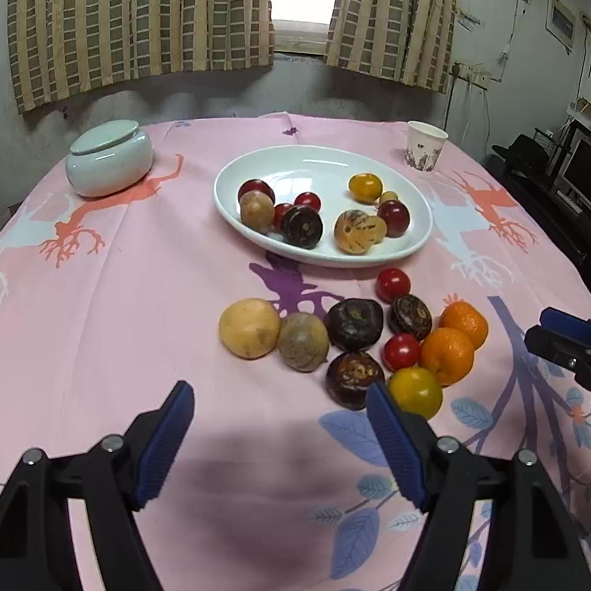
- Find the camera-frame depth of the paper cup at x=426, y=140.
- Somewhere near 386mm.
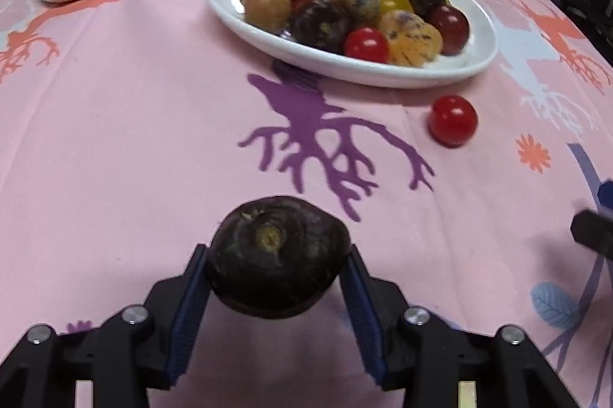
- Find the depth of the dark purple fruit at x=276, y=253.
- Somewhere near 104mm.
